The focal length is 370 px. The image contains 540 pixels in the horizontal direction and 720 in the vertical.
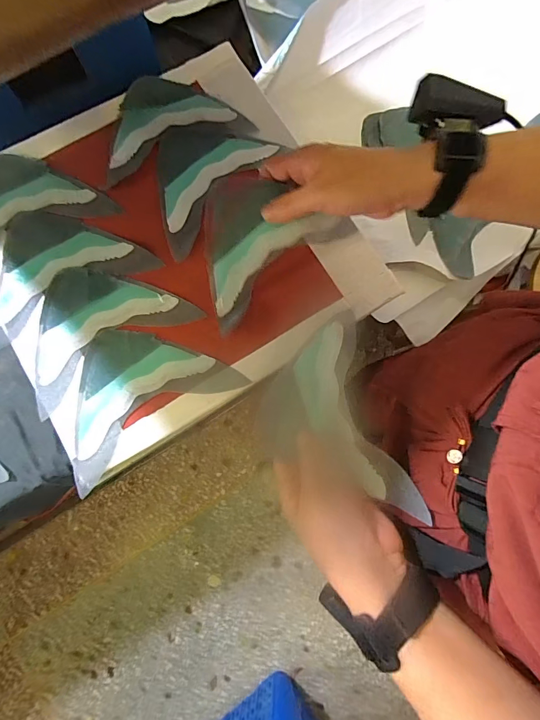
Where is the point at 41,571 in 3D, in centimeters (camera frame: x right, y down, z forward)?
(-67.6, 62.5, 109.1)

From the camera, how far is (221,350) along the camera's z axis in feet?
1.261

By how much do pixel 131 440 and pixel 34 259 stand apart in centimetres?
22.4

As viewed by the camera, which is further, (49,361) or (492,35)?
(492,35)

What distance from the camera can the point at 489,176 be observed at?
279 mm

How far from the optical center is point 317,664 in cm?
106.5

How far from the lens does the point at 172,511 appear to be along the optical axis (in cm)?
113.4

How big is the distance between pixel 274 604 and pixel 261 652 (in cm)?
12.4

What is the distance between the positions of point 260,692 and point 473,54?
148.9 centimetres

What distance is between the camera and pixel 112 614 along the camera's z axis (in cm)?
107.0

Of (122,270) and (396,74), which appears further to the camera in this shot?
(396,74)

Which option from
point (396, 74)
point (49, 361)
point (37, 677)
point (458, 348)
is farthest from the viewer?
point (37, 677)

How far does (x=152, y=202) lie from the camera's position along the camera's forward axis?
1.369 ft

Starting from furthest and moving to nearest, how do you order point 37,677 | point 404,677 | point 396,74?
point 37,677 → point 396,74 → point 404,677

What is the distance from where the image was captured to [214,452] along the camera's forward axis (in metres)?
1.150

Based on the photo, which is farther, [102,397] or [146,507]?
[146,507]

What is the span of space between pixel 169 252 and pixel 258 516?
0.935 meters

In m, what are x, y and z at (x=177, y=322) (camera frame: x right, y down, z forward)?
(-0.097, -0.039, 0.389)

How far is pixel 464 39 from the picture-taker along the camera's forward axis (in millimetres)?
595

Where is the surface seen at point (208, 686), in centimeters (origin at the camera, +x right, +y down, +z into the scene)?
(-17.1, 91.1, 103.0)

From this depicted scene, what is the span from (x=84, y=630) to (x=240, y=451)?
0.664 m

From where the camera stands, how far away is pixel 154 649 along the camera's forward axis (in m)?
1.055

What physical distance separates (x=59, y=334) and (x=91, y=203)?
15.2 cm
